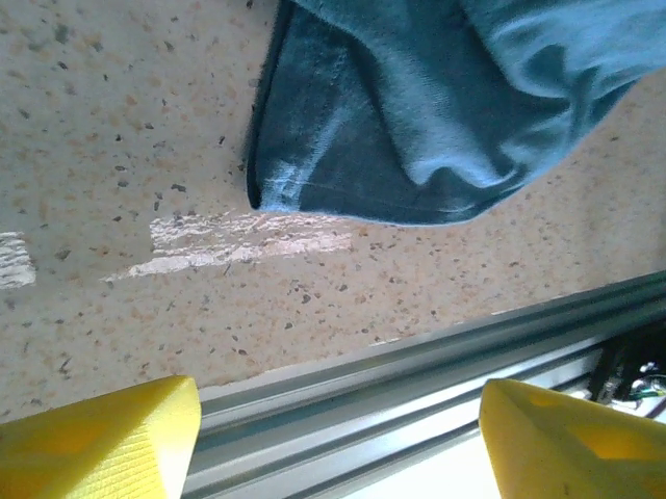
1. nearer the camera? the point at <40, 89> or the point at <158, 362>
point at <40, 89>
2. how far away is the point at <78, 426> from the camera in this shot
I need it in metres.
0.071
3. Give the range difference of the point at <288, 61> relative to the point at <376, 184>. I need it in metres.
-0.030
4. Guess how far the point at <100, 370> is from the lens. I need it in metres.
0.131
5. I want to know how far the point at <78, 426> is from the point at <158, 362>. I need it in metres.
0.071
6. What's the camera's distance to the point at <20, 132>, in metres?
0.097
